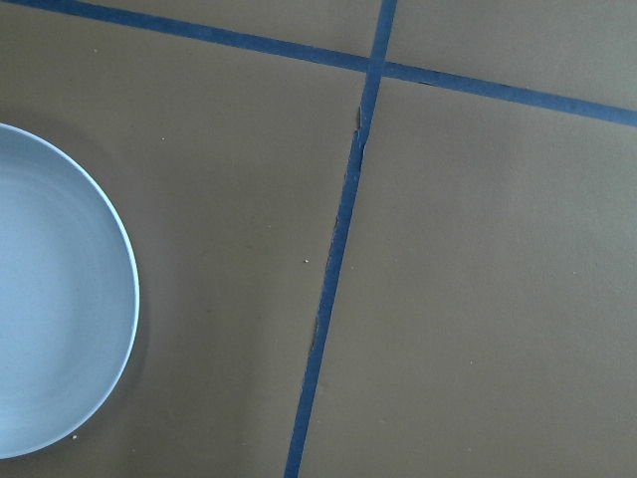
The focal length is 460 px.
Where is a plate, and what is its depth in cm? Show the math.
Location: (70, 284)
Endpoints: (69, 158), (69, 433)
Size in pixels = 433 − 158 = 275 px
Real size ≈ 18.7 cm
Distance = focal length × real size ÷ size in pixels = 460 × 18.7 ÷ 275 = 31.3 cm
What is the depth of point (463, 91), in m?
0.32
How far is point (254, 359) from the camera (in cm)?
33.1
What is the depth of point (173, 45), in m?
0.32
